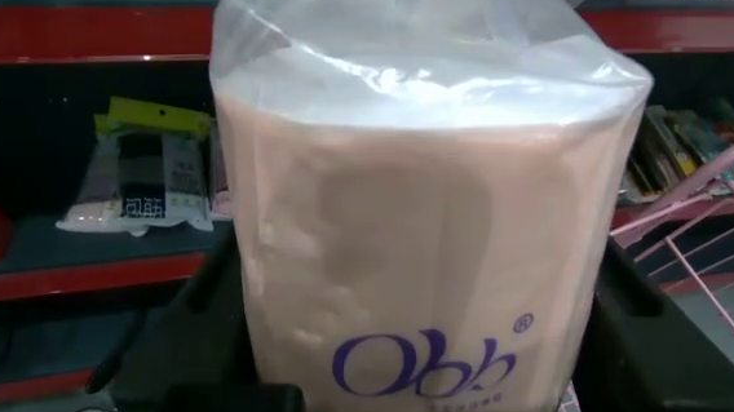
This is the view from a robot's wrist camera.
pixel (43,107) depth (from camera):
73.5 cm
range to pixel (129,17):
33.1 cm
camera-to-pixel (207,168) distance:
75.7 cm
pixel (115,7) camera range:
32.9 cm
